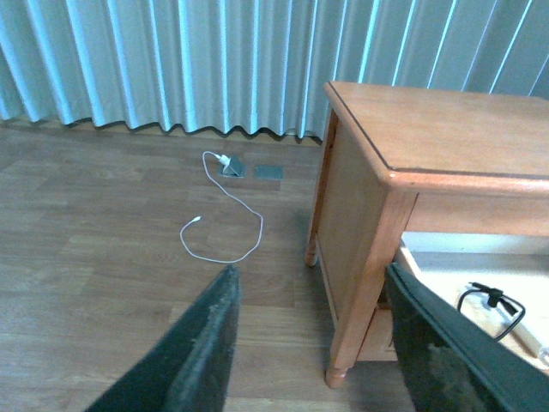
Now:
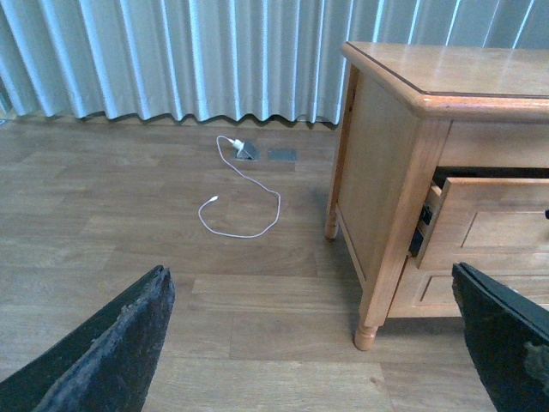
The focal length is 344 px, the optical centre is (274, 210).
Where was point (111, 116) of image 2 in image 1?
[98, 123]
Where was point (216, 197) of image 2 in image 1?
[199, 217]
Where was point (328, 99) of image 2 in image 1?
[317, 115]
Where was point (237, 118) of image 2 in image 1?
[225, 131]
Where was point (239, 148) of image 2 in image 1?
[225, 164]
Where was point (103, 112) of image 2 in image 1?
[90, 119]
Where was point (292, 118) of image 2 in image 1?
[280, 133]
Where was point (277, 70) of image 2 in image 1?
[266, 85]
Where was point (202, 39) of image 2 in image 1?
[191, 51]
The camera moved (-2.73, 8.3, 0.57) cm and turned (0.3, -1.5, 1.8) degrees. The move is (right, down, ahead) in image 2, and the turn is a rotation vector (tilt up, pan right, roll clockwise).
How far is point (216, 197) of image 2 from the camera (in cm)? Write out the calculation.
Match in image 1: (199, 217)
Lens distortion: small
With the camera's turn undone = (199, 217) rotated by (-0.3, 1.5, -1.8) degrees = (209, 221)
Shift in y = 221 - 197 = 24 px
Pixels from centre = 221 - 210 = 11 px
Depth = (focal length * move down - pixels from centre * move ahead) / shift = (344 * 8.3 - 11 * 0.57) / 24 = (2855.2 - 6.27) / 24 = 2848.93 / 24 = 118.7 cm
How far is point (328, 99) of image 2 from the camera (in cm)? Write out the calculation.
Match in image 1: (317, 115)
Lens distortion: small
With the camera's turn undone = (317, 115) rotated by (-0.3, 1.5, -1.8) degrees = (323, 115)
Shift in y = 115 - 99 = 16 px
Pixels from centre = 115 - 210 = -95 px
Depth = (focal length * move down - pixels from centre * move ahead) / shift = (344 * 8.3 - (-95) * 0.57) / 16 = (2855.2 - (-54.15)) / 16 = 2909.35 / 16 = 181.8 cm
